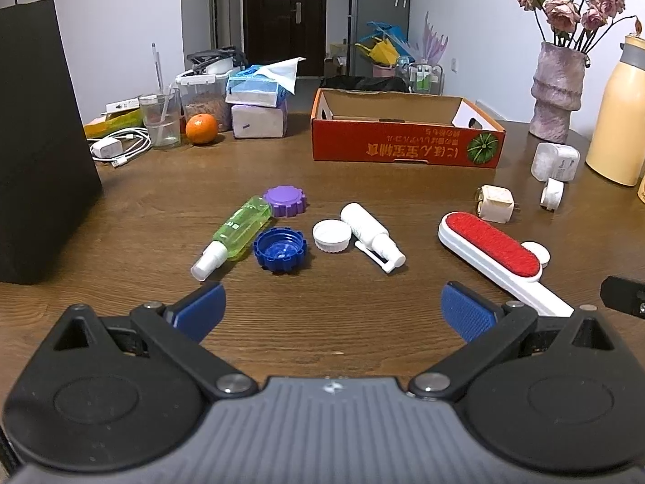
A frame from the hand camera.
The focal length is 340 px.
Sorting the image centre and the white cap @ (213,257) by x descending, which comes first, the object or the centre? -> The centre.
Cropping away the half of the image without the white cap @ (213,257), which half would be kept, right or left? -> Left.
